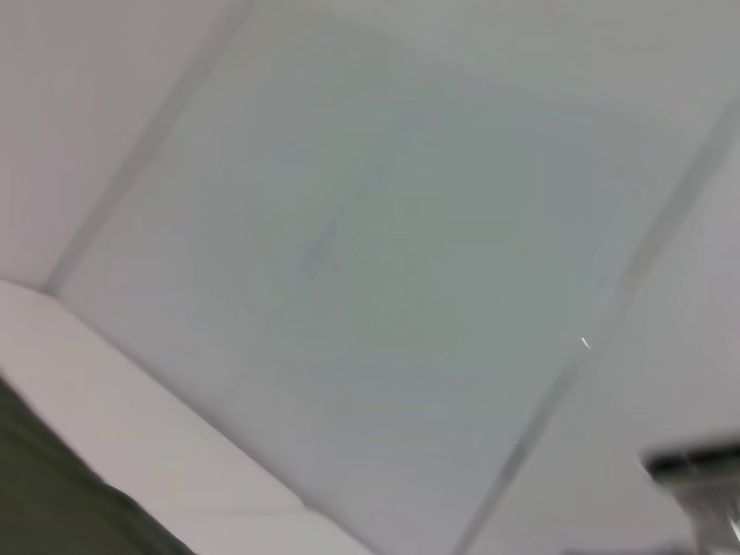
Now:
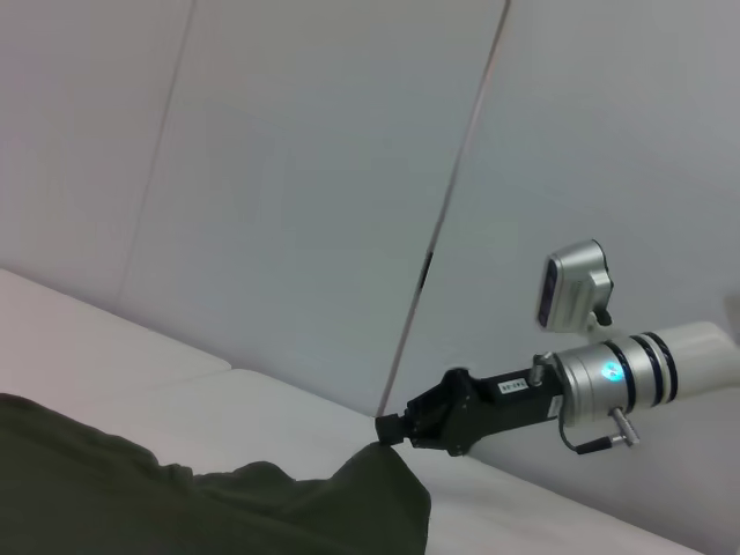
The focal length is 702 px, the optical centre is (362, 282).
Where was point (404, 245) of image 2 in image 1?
[497, 428]
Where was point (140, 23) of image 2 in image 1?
[304, 174]
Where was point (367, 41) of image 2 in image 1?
[501, 233]
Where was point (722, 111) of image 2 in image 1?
out of view
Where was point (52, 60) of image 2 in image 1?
[220, 187]
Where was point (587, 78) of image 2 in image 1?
[708, 316]
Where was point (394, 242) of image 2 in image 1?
[488, 423]
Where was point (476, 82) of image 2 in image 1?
[598, 294]
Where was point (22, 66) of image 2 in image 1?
[193, 185]
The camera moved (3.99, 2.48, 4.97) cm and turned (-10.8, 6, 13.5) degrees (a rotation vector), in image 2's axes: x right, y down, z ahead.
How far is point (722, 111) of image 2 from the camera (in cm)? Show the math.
In image 1: out of view, so can't triangulate
Depth by eye ≈ 70.3 cm
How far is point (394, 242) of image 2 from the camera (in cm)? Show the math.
In image 1: (488, 423)
Lens distortion: small
Corrected for the turn = (488, 423) rotated by (10.8, -6, -13.5) degrees = (425, 265)
Disparity in x = 425 − 394 = 31 px
Pixels from centre = 425 − 362 = 63 px
Depth = (focal length × move right − pixels from centre × move ahead) / disparity = (702 × 3.99 − 63 × 4.97) / 31 = (2800.98 − 313.11) / 31 = 2487.87 / 31 = 80.3 cm
